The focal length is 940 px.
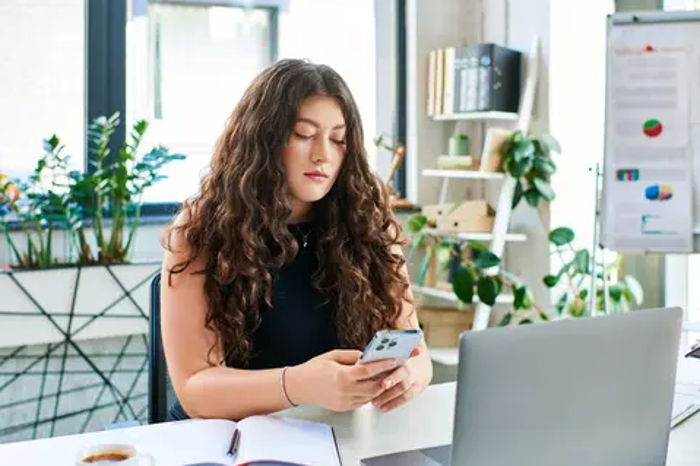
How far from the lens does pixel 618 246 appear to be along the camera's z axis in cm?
290

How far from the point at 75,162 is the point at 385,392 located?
234 centimetres

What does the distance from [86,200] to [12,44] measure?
0.76 metres

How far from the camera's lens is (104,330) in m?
3.16

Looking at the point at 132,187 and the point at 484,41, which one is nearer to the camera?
the point at 132,187

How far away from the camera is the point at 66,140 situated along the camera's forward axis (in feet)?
11.7

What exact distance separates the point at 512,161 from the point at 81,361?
1.71 metres

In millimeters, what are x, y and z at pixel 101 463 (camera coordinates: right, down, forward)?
(-287, 267, 1088)

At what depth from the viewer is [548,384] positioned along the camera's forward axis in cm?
113

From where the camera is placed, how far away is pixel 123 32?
11.8ft

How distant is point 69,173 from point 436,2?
1654 mm

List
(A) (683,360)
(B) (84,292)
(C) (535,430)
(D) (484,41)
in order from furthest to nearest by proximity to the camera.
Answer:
(D) (484,41) → (B) (84,292) → (A) (683,360) → (C) (535,430)

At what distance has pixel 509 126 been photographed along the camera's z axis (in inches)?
144

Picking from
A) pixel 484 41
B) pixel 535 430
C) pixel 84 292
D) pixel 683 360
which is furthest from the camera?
pixel 484 41

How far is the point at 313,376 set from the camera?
1.51m

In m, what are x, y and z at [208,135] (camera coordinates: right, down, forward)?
(-0.58, -0.40, 3.88)

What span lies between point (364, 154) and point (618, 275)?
1801 millimetres

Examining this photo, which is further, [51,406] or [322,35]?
[322,35]

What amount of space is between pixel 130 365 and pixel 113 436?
2.04m

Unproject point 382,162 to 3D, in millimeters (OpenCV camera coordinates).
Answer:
(136, -296, 3967)

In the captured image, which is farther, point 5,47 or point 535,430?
point 5,47

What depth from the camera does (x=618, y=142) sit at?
2.89m

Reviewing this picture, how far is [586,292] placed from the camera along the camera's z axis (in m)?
3.31
